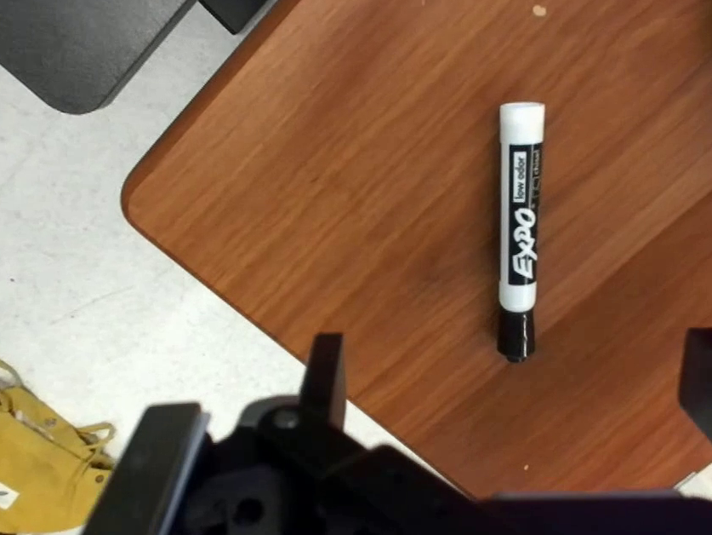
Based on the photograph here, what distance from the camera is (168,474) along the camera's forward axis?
0.097 m

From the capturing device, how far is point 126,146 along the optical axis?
1029 millimetres

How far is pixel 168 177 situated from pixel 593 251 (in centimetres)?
19.7

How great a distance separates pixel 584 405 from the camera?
0.318 m

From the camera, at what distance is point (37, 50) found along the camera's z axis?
28.3 cm

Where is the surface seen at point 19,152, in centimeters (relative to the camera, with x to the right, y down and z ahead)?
(-53.0, -18.1, 103.7)

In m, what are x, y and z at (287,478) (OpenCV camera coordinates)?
(-0.012, 0.036, 0.108)

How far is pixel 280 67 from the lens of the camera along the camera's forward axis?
26.4cm

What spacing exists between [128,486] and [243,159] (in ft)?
0.658

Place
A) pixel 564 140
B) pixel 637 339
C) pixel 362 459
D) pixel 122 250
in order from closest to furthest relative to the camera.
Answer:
pixel 362 459 < pixel 564 140 < pixel 637 339 < pixel 122 250

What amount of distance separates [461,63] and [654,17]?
0.082 metres

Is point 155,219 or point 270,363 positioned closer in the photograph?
point 155,219

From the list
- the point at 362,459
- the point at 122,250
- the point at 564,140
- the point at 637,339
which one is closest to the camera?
the point at 362,459

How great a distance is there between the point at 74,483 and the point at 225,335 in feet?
1.346

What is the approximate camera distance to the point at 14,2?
276 millimetres

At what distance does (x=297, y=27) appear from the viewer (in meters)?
0.258

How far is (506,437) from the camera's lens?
32.7 cm

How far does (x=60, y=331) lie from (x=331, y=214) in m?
1.016

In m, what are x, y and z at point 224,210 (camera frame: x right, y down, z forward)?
(-0.059, -0.025, 0.287)

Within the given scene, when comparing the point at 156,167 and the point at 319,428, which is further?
the point at 156,167

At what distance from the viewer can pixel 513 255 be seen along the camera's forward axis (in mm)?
275

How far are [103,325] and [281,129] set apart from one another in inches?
38.77

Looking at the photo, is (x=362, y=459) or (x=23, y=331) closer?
(x=362, y=459)
